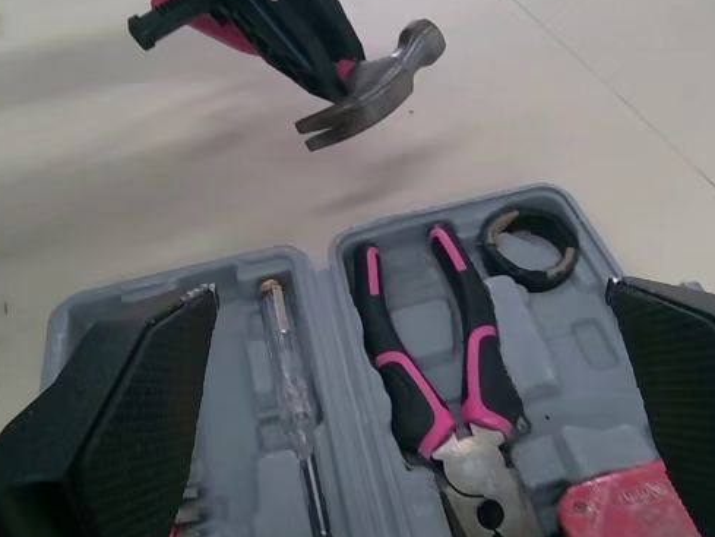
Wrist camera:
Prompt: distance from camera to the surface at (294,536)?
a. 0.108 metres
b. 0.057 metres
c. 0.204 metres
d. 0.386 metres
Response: c. 0.204 metres

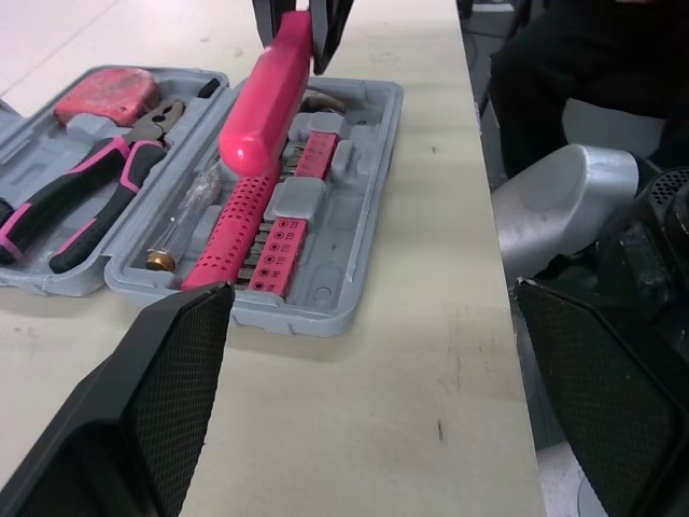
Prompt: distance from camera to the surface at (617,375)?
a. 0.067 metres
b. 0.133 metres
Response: a. 0.067 metres

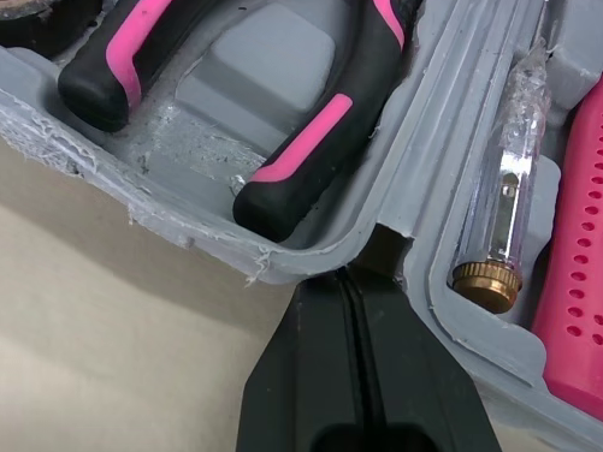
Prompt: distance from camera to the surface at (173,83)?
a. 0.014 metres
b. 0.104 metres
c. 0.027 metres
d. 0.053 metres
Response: b. 0.104 metres

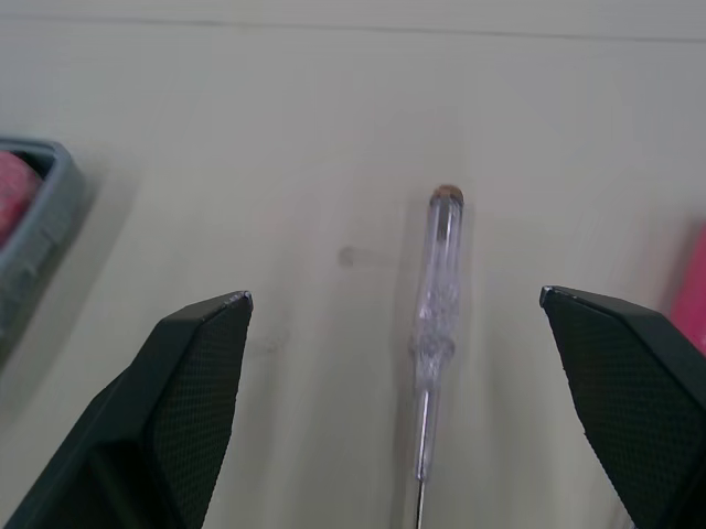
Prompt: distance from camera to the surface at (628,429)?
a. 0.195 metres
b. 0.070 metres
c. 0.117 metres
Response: b. 0.070 metres

